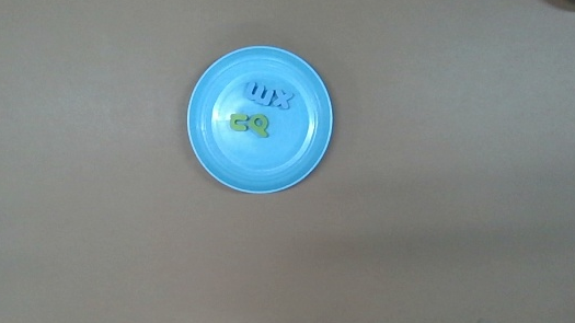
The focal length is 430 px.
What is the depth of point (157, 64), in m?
0.60
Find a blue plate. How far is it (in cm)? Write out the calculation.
Pixel: (260, 108)
Edge pixels: (208, 171), (311, 68)
Size in pixels = √((311 − 208)² + (171 − 68)²) = 146 px
True size ≈ 19.9 cm
Distance = focal length × true size ÷ size in pixels = 430 × 19.9 ÷ 146 = 58.6 cm
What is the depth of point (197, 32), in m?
0.59
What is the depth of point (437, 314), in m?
0.65
